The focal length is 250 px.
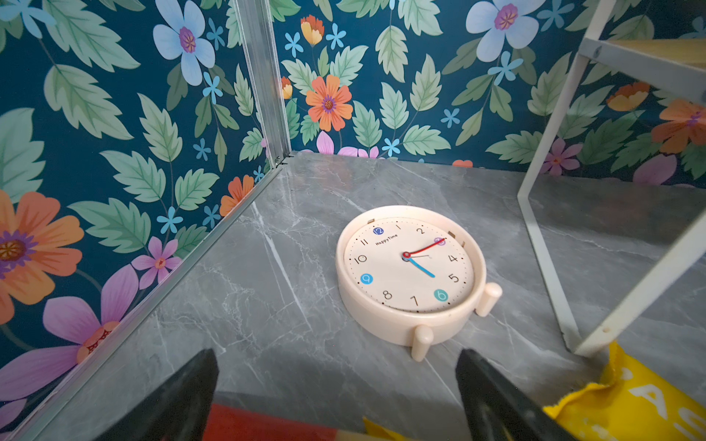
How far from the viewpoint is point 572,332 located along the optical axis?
0.626ft

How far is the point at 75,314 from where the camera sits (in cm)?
23.4

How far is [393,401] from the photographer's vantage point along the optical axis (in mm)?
164

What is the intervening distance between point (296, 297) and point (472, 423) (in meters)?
0.167

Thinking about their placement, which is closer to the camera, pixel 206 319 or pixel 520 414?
pixel 520 414

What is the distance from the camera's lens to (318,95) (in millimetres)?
439

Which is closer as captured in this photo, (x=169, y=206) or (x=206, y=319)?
(x=206, y=319)

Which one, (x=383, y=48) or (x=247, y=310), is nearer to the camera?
(x=247, y=310)

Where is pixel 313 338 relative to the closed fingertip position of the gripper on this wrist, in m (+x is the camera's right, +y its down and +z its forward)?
(-0.020, 0.036, 0.104)

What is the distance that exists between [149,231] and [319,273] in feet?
0.702

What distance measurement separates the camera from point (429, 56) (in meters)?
0.359

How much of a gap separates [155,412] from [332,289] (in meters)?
0.175

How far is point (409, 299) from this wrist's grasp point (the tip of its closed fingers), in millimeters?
107

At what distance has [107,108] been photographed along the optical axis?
0.239 meters

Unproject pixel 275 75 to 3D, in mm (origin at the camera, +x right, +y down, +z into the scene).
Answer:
(-111, -244, 435)

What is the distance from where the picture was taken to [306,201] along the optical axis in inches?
13.50

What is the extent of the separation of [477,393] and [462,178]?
33.7 cm

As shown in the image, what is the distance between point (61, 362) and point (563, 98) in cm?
54.4

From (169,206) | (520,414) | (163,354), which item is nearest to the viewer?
(520,414)

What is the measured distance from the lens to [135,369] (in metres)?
0.188

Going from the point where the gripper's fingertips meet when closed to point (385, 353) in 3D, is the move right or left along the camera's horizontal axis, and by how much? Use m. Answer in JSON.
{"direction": "right", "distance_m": 0.036}

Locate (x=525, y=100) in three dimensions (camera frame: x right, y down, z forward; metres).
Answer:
(0.271, -0.166, 0.355)

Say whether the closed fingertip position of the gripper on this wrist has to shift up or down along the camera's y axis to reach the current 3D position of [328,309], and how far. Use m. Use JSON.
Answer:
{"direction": "down", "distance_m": 0.020}

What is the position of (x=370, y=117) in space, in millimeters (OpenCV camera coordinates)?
(55, -174, 432)

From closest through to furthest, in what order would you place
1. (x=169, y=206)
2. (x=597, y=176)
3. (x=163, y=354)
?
(x=163, y=354), (x=169, y=206), (x=597, y=176)

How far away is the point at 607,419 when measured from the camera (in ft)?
0.437

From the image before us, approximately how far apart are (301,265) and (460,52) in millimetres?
351
